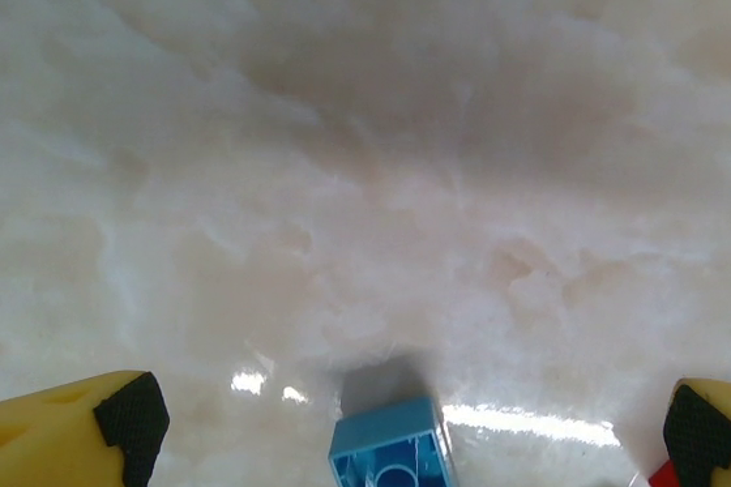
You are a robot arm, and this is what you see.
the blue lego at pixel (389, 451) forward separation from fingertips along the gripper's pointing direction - 3.7 cm
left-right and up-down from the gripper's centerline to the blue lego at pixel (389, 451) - 0.7 cm left, 5.9 cm down
